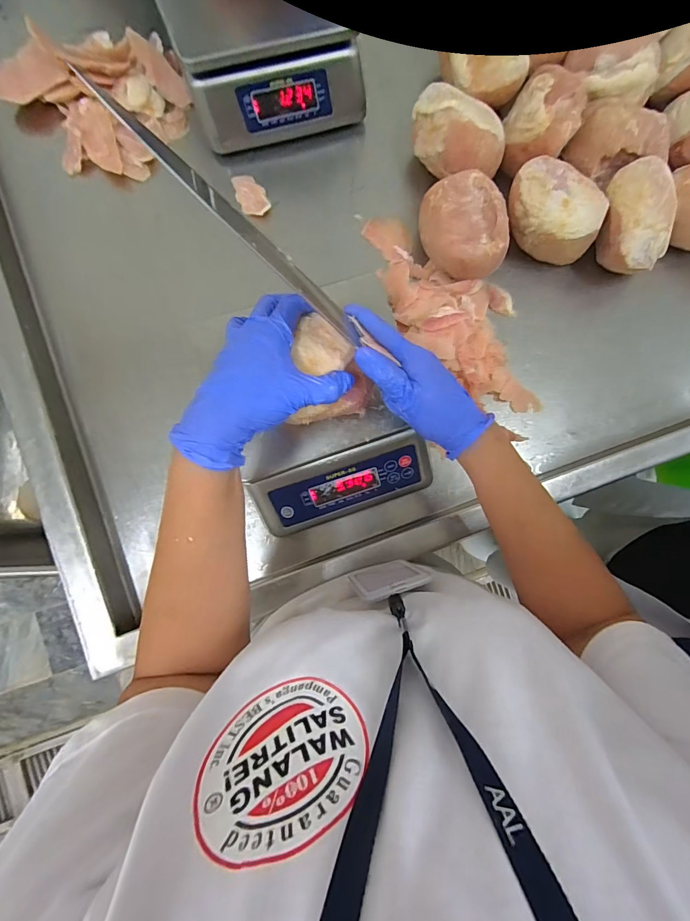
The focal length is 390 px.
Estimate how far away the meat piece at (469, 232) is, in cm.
54.9
